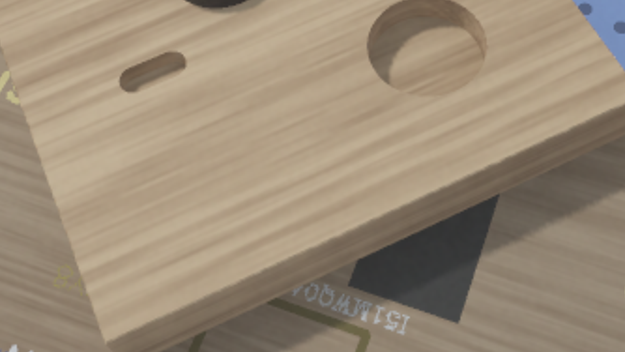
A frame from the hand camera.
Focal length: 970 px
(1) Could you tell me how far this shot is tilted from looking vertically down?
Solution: 26 deg
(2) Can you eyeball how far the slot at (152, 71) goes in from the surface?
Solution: 0.7 centimeters
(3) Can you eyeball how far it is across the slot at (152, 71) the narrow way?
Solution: 1.1 centimeters
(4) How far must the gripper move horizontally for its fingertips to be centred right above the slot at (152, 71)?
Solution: 16.2 centimeters
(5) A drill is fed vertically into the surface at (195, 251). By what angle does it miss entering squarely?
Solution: 0 deg
